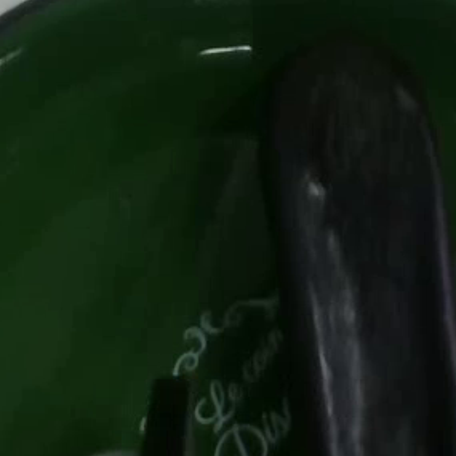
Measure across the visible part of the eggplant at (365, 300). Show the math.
Physical size ≈ 3.5 cm
Edges: (282, 310), (450, 291)
Apparent size = √((450 − 282)² + (310 − 291)²) = 169 px
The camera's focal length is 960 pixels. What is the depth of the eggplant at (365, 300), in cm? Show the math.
Depth = focal length × physical size / apparent size = 960 × 3.5 / 169 = 19.9 cm
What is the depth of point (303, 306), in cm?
20.2
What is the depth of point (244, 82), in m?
0.238
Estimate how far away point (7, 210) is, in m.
0.232
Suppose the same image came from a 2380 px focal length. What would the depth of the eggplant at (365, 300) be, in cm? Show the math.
Depth = focal length × physical size / apparent size = 2380 × 3.5 / 169 = 49.3 cm
